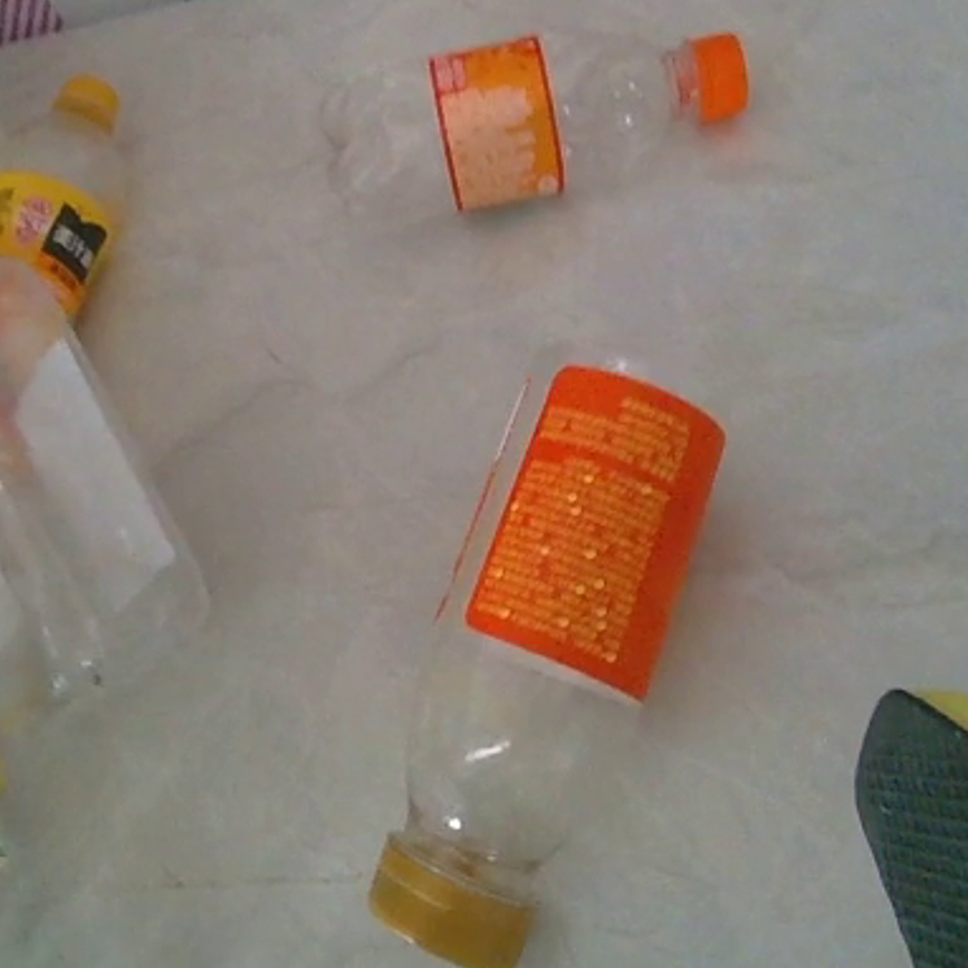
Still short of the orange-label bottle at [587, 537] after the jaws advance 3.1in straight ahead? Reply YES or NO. YES
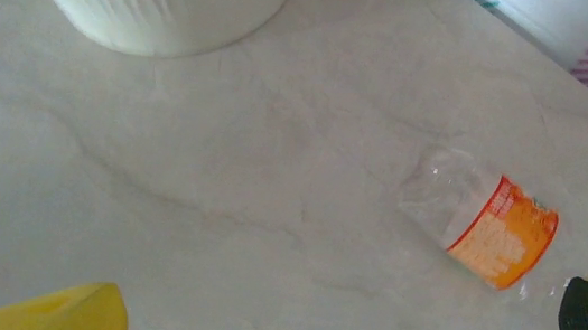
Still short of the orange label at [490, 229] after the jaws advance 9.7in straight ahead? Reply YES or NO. NO
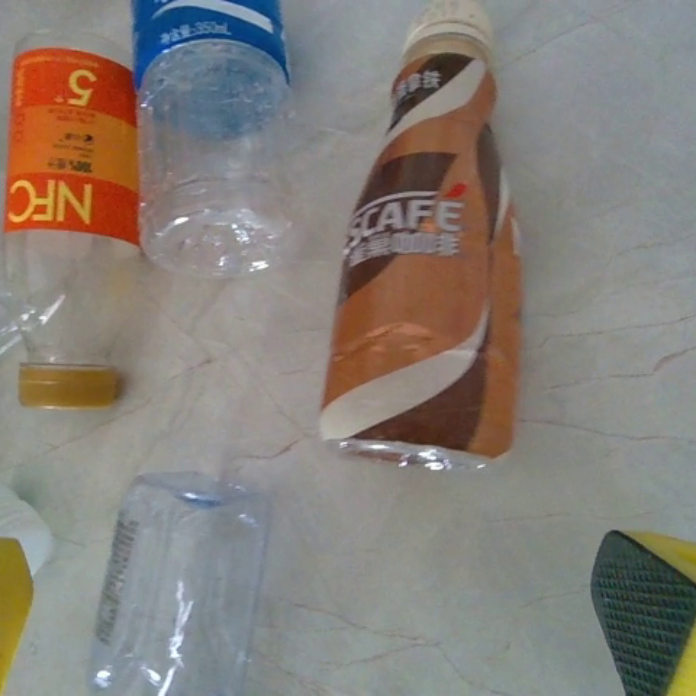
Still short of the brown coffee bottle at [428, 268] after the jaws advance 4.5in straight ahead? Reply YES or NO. NO
